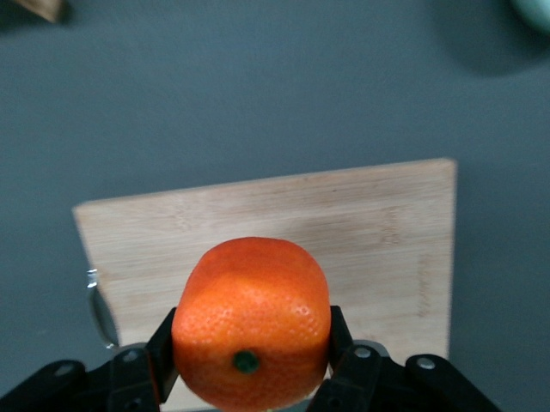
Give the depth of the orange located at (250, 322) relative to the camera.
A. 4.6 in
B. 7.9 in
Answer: A.
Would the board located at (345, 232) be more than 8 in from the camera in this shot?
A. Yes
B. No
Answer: A.
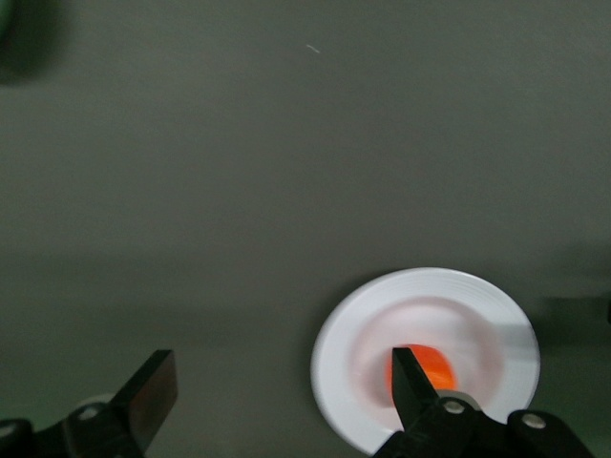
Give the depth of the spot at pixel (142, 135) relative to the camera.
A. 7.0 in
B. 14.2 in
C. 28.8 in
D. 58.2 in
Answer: B.
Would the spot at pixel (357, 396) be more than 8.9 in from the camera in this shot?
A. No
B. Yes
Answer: B.
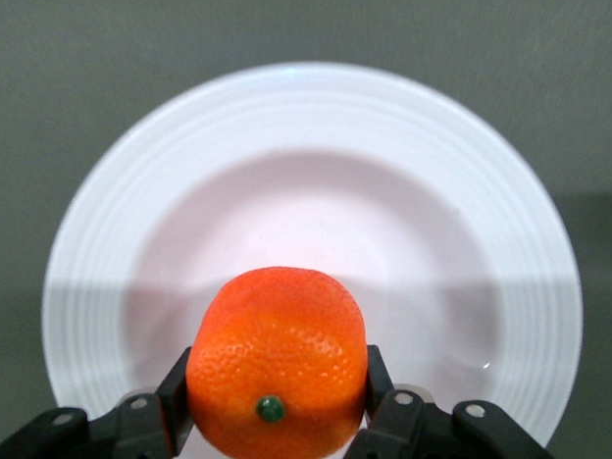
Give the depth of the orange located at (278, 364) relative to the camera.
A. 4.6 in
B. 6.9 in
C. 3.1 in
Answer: A.
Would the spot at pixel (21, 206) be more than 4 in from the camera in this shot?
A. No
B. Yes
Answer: B.
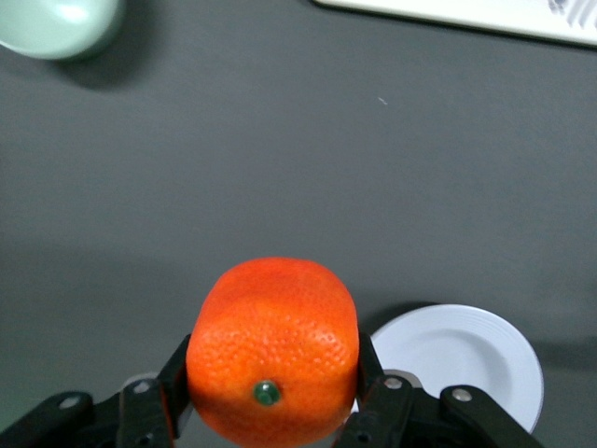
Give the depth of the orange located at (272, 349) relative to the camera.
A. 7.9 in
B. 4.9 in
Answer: B.
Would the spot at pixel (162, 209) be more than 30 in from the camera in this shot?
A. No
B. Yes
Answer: A.
